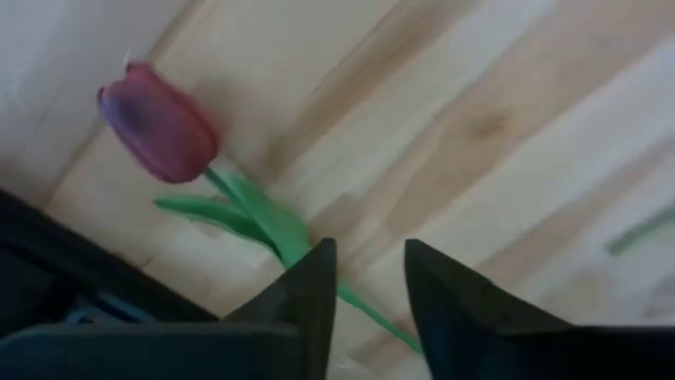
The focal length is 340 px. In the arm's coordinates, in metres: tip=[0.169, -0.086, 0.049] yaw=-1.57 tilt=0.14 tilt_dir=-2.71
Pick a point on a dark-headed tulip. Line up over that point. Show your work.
Dark-headed tulip: pixel (165, 130)
Spot straight below the gripper: (355, 177)
Offset right in the image ≈ -0.070 m
Offset up in the image ≈ 0.032 m
Image right, in the arm's axes = (cos(yaw), sin(yaw)) = (cos(-1.57), sin(-1.57)) = (0.001, -1.000)
Image up, in the arm's axes = (-sin(yaw), cos(yaw)) = (1.000, 0.001)
Move = offset right × image right + offset up × image up = -0.070 × (0.001, -1.000) + 0.032 × (1.000, 0.001) = (0.032, 0.070) m
Goal = tip + move = (0.169, -0.086) + (0.032, 0.070) = (0.201, -0.016) m
Length of the move = √(0.032² + 0.070²) = 0.077 m
Already lined up (within 0.02 m)? 0.077 ≥ 0.02, so no
